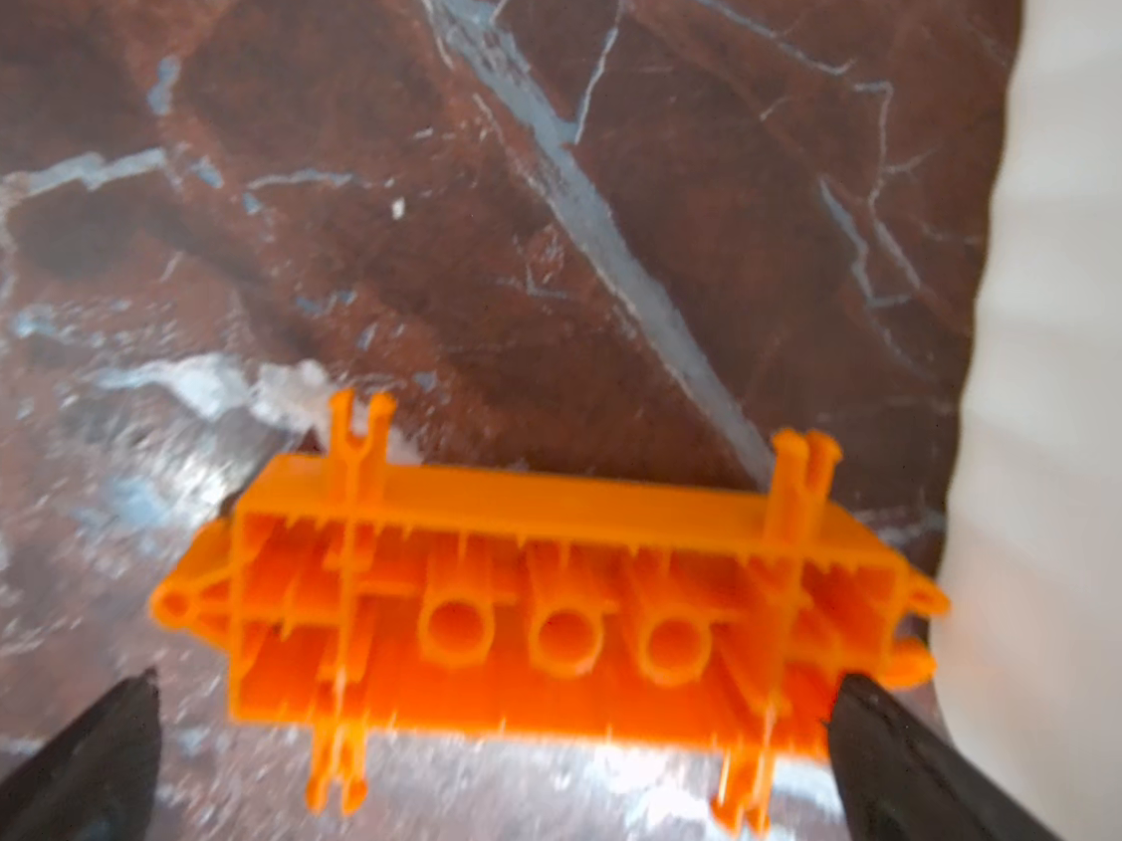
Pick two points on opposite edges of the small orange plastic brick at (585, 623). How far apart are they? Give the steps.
True span: about 12.1 cm
Edge pixels: (160, 586), (927, 653)
Apparent span = sqrt((927 - 160)^2 + (653 - 586)^2) = 770 px
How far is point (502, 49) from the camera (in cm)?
10.5
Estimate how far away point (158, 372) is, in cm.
11.1
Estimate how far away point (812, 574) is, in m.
0.103
